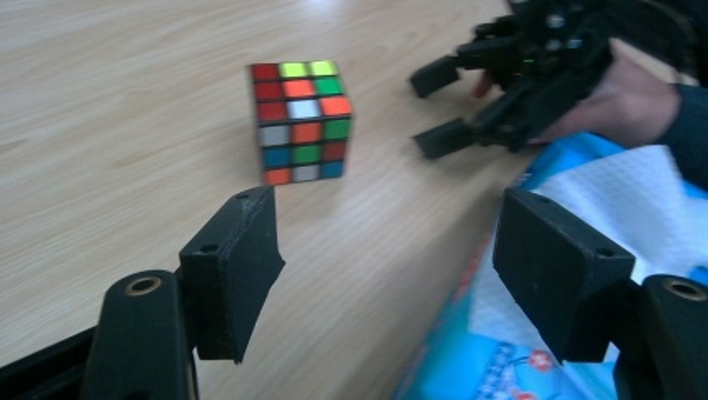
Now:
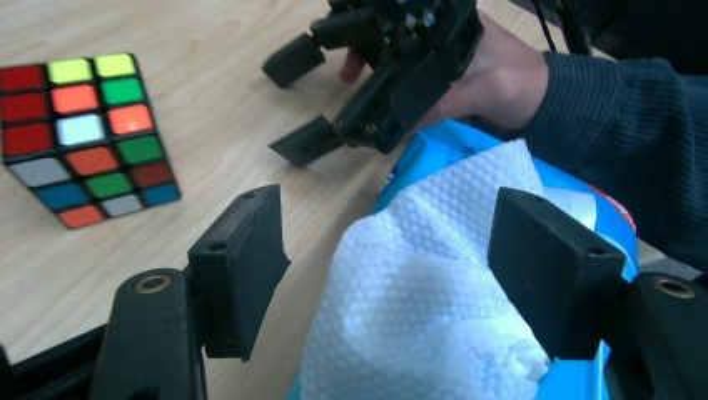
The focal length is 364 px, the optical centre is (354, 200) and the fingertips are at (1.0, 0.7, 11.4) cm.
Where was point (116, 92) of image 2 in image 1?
[323, 86]
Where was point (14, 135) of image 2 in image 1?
[265, 108]
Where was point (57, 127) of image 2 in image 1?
[288, 106]
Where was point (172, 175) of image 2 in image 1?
[344, 155]
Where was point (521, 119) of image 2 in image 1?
[643, 141]
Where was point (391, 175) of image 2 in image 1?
[527, 174]
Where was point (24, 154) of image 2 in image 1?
[271, 121]
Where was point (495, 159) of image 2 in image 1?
[640, 157]
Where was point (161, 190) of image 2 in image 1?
[333, 166]
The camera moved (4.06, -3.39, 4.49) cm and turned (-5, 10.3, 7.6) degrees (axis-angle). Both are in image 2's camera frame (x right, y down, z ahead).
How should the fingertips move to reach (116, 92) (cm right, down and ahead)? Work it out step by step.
In image 1: (323, 86)
Lens distortion: small
With the camera's turn undone = (323, 86) rotated by (5, -10.3, -7.6) degrees = (235, 55)
Disparity in x = 235 − 116 = 119 px
Pixels from centre = 235 − 354 = -119 px
Depth = (focal length × move right − pixels from centre × move ahead) ÷ disparity = (364 × 4.06 − (-119) × 4.49) ÷ 119 = (1477.84 − (-534.31)) ÷ 119 = 2012.15 ÷ 119 = 16.9 cm
Right of the camera ≈ -11.2 cm
Down from the camera ≈ -5.1 cm
From the fingertips = (right, down, depth) − fingertips = (-11.2, -5.1, 16.9) − (1.0, 0.7, 11.4) = (-12.2, -5.8, 5.5) cm
Between the fingers? no
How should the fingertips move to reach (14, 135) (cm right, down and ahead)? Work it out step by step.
In image 1: (265, 108)
Lens distortion: small
With the camera's turn undone = (265, 108) rotated by (5, -10.3, -7.6) degrees = (173, 84)
Disparity in x = 173 − 14 = 159 px
Pixels from centre = 173 − 354 = -181 px
Depth = (focal length × move right − pixels from centre × move ahead) ÷ disparity = (364 × 4.06 − (-181) × 4.49) ÷ 159 = (1477.84 − (-812.69)) ÷ 159 = 2290.53 ÷ 159 = 14.4 cm
Right of the camera ≈ -13.6 cm
Down from the camera ≈ -2.6 cm
From the fingertips = (right, down, depth) − fingertips = (-13.6, -2.6, 14.4) − (1.0, 0.7, 11.4) = (-14.6, -3.3, 3.0) cm
Between the fingers? no
